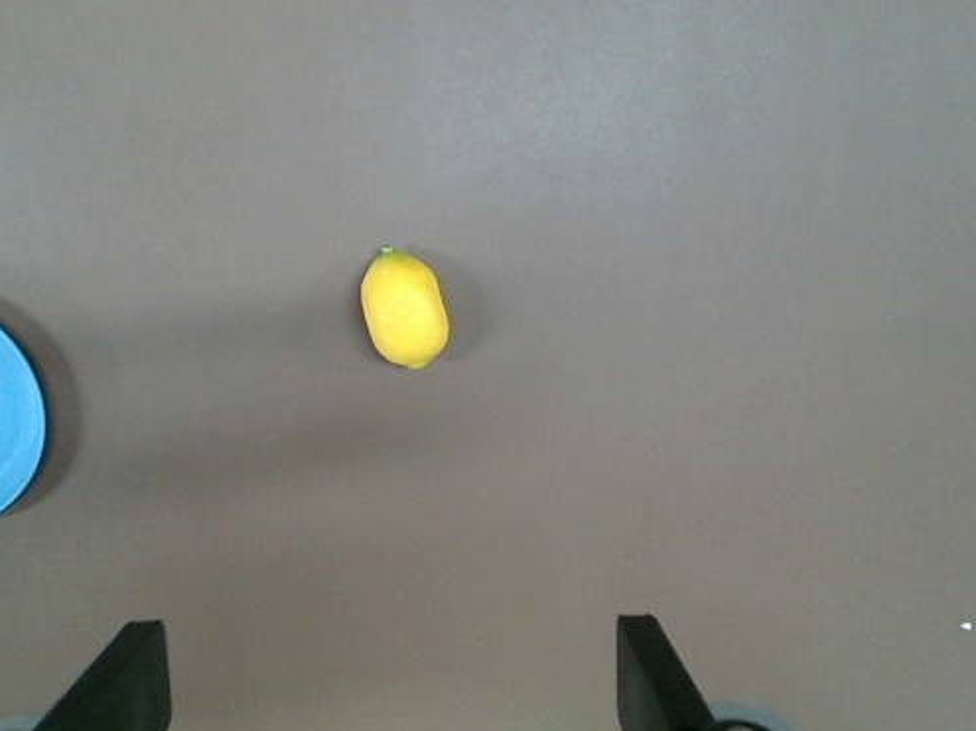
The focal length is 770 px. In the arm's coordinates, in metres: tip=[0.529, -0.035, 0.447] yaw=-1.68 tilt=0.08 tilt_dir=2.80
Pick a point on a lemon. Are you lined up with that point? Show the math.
Lemon: at (407, 318)
Going straight down, the gripper lands at: (434, 324)
Gap right in the picture ≈ -0.019 m
Gap up in the picture ≈ 0.005 m
Picture right, in the arm's axes = (cos(yaw), sin(yaw)) = (cos(-1.68), sin(-1.68)) = (-0.109, -0.994)
Picture up, in the arm's axes = (-sin(yaw), cos(yaw)) = (0.994, -0.109)
Move = gap right · picture right + gap up · picture up = -0.019 · (-0.109, -0.994) + 0.005 · (0.994, -0.109) = (0.007, 0.018) m
Target = tip + move = (0.529, -0.035) + (0.007, 0.018) = (0.536, -0.017) m
Length of the move = √(0.007² + 0.018²) = 0.019 m
Lined up (within 0.02 m)? 0.019 < 0.02, so yes
